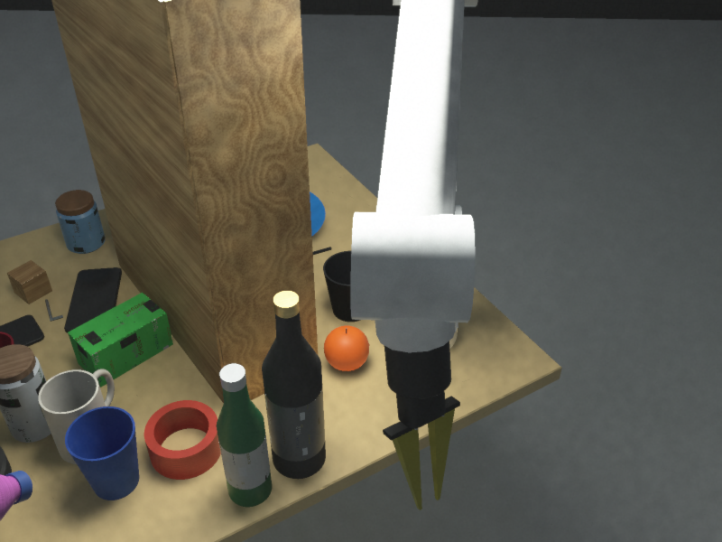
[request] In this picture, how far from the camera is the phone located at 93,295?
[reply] Maybe 1374mm.
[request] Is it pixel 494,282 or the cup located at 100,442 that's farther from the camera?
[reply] That's pixel 494,282.
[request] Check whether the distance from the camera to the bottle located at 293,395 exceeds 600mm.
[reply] Yes.
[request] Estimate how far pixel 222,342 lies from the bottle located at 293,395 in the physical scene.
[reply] About 168mm.
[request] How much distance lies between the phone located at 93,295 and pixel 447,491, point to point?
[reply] Close to 1025mm.
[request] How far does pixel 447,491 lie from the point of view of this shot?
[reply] It's 1954mm away.
